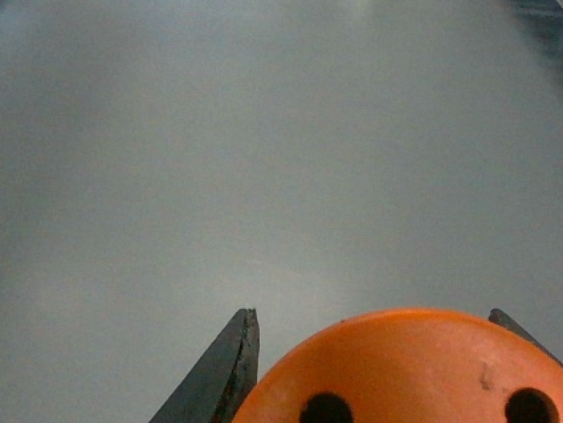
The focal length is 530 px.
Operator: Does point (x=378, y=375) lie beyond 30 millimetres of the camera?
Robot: Yep
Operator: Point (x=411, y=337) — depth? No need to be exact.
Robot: 64 millimetres
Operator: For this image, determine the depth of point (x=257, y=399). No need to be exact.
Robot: 65 millimetres
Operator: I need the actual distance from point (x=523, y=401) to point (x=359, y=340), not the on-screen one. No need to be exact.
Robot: 24 millimetres
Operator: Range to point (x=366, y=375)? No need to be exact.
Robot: 63 millimetres
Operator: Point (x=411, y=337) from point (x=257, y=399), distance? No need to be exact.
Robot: 20 millimetres
